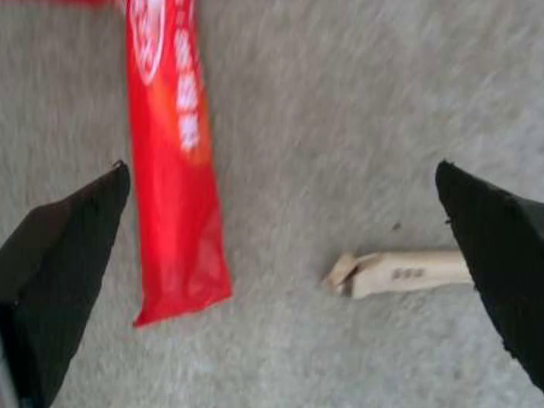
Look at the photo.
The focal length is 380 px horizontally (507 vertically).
Input: How far into the scene is the spot at <258, 392>, counting from the camera (cm)?
Output: 22.4 centimeters
Input: What's the straight distance from the spot at <362, 311> over to the red wrapper at <177, 157> (cm)?
Output: 12.8 centimeters
Input: What's the z-distance of the wooden stick at <409, 271> from the camera (cm)?
Output: 21.2 centimeters
Input: Would the spot at <400, 350> be more than 50 centimeters from the camera in this shot?
Output: no
Input: Say the depth of the red wrapper at <177, 157>. Give it in cm.
Output: 17.8 centimeters
